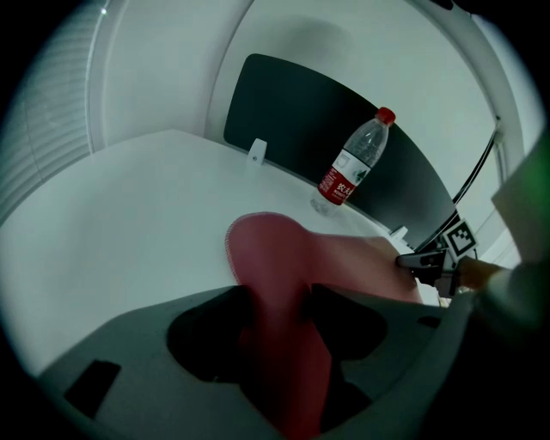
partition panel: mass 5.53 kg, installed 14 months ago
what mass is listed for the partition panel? 5.53 kg
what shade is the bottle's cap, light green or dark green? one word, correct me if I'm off Red
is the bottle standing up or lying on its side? The bottle is standing up.
Depth of the spot at pixel (x=192, y=178) from the viewer? Give it in centimetres. Leave out the unit. 18.4
How far does the small white clip at pixel (x=257, y=151) sit from the spot at pixel (x=271, y=196)? Give it in centimetres. Leave out the unit. 15.1
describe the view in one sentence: A fisheye view of a white desk with a labelled plastic bottle near a dark partition panel, a flat reddish piece in front of the gripper, and a black-and-white square marker at the right.
